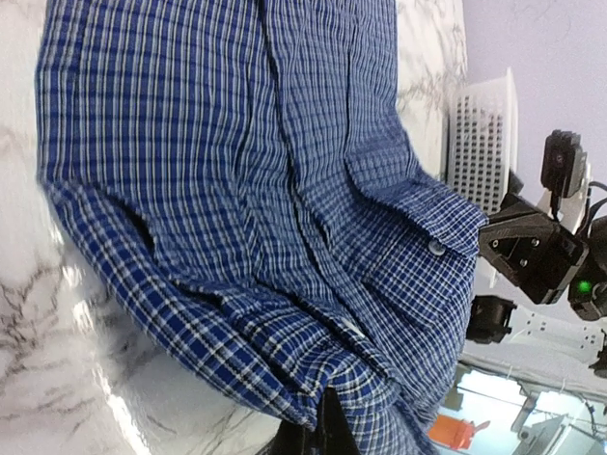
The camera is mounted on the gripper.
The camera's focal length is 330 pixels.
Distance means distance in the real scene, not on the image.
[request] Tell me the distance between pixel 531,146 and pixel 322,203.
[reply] 636 mm
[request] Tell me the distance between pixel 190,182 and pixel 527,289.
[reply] 281 mm
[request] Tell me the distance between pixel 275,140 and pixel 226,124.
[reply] 34 mm
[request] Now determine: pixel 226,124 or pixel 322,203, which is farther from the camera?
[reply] pixel 322,203
